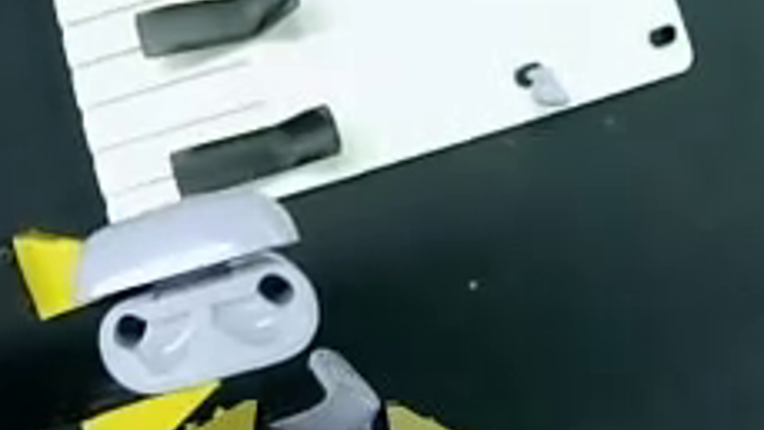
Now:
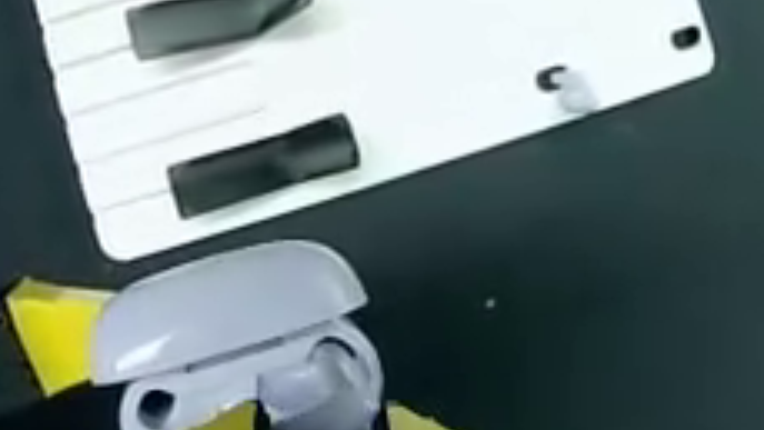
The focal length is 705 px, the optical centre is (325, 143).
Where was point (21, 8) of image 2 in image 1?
[43, 13]
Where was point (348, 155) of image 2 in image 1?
[331, 141]
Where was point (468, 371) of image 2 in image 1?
[451, 349]
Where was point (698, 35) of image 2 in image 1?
[676, 33]
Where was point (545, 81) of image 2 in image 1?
[521, 77]
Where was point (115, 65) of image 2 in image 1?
[125, 63]
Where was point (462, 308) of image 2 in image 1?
[444, 289]
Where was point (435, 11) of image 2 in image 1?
[418, 14]
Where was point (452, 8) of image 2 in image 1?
[434, 10]
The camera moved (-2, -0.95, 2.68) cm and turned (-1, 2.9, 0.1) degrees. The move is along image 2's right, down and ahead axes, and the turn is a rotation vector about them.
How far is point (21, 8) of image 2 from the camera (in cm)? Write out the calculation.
Match in image 1: (43, 13)
Lens distortion: too large to triangulate
Estimated depth ≈ 27.8 cm
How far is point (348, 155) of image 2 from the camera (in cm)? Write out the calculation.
Match in image 1: (331, 141)
Lens distortion: small
Corrected for the turn = (331, 141) rotated by (1, -2.9, -0.1) degrees = (295, 129)
Disparity in x = 295 − 348 = -53 px
Pixels from centre = 295 − 325 = -30 px
Depth = (focal length × move right − pixels from centre × move ahead) / disparity = (705 × (-2) − (-30) × 2.68) / (-53) = (-1410 − (-80.4)) / (-53) = -1329.6 / (-53) = 25.1 cm
